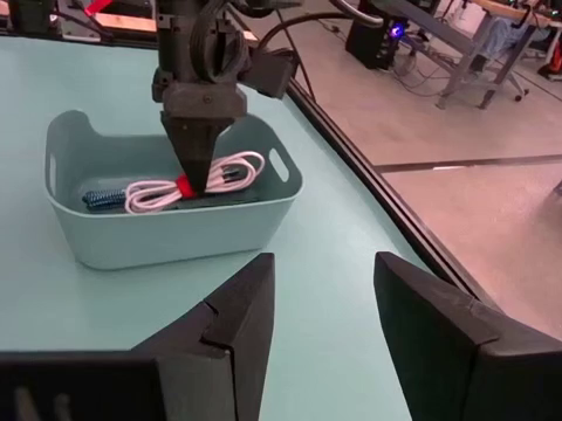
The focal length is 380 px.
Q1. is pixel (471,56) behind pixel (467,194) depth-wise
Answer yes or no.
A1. Yes.

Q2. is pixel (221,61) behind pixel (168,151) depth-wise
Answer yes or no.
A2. No.

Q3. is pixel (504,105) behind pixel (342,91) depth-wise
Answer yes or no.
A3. Yes.

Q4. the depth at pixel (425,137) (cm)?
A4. 248 centimetres.

